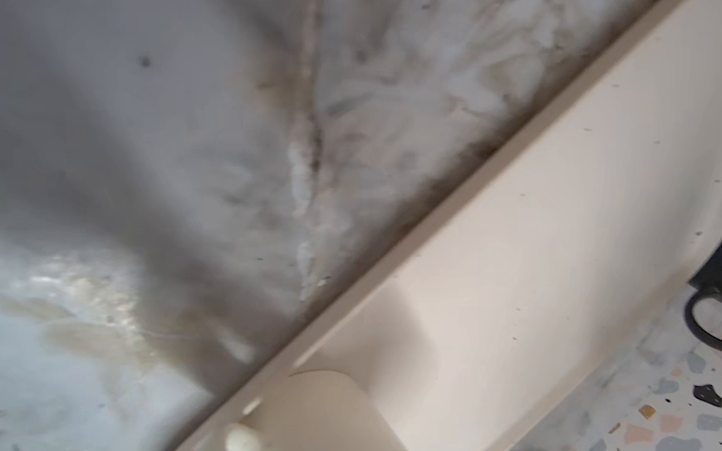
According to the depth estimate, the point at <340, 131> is 125 mm from the camera.
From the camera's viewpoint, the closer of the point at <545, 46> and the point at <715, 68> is the point at <545, 46>.
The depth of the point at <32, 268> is 91 mm.
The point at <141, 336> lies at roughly 114 mm from the camera.
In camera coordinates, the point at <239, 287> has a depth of 127 mm.
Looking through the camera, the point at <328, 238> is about 139 mm away.
